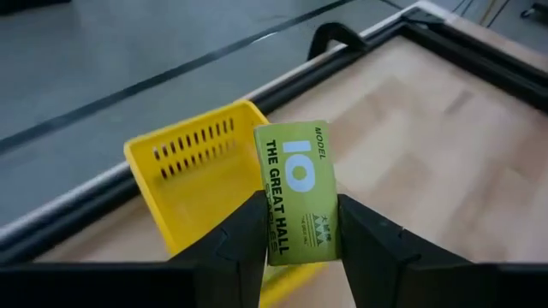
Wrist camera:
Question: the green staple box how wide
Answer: 2.5 cm.

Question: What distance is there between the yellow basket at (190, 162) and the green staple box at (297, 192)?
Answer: 20.5 cm.

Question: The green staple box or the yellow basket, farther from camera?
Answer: The yellow basket.

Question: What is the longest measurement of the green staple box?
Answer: 5.0 cm.

